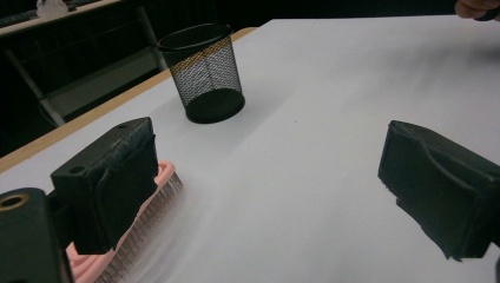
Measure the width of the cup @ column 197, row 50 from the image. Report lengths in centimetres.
Something like 7.6 centimetres.
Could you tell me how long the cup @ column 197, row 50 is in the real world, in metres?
Roughly 0.129 metres.
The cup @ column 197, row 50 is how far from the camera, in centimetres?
Maybe 27.0 centimetres.
